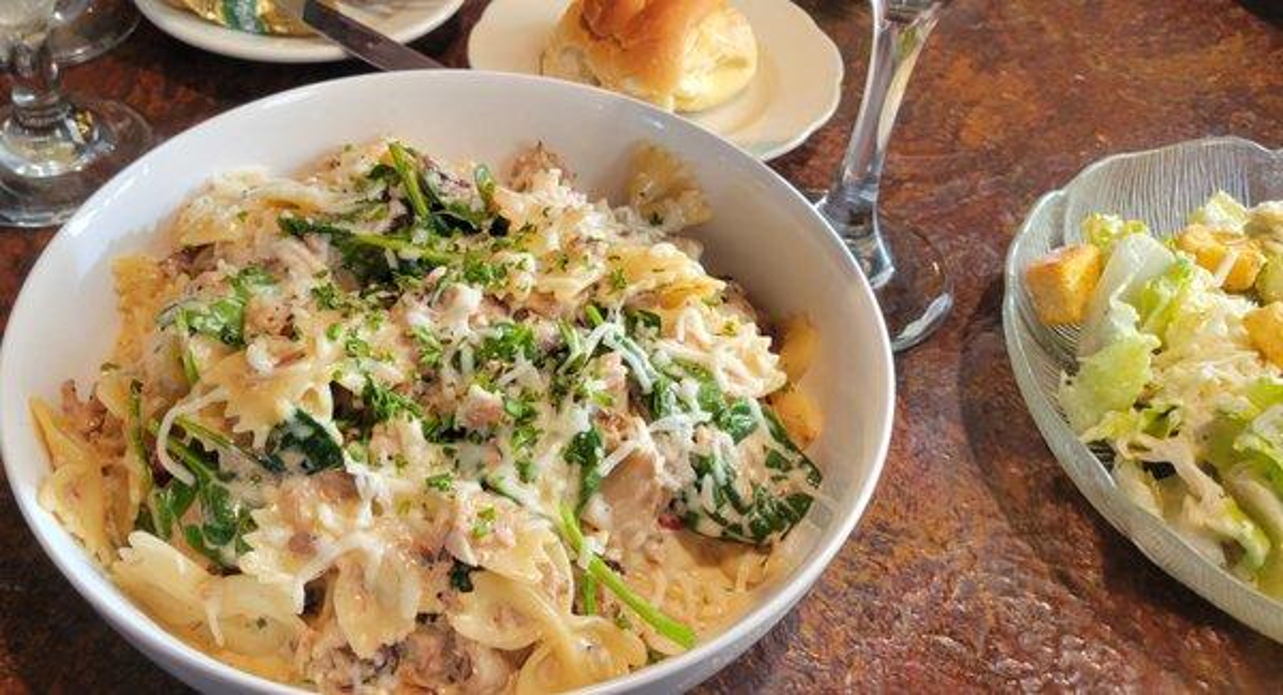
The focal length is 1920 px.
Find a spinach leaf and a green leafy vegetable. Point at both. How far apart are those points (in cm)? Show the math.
Spinach leaf: pixel (586, 462), depth: about 48.4 cm
Green leafy vegetable: pixel (621, 587), depth: about 47.2 cm
Offset in the image plane: about 3.1 cm
Depth offset = 48.4 - 47.2 = 1.2 cm
Total distance = sqrt(offset in the image plane^2 + depth offset^2) = sqrt(3.1^2 + 1.2^2) = 3.3 cm
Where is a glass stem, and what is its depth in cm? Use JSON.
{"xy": [37, 84], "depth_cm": 63.0}
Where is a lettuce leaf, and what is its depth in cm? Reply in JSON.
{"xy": [1121, 289], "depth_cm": 59.5}
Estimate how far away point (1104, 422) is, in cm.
56.3
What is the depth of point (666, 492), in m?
0.494
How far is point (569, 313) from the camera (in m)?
0.517
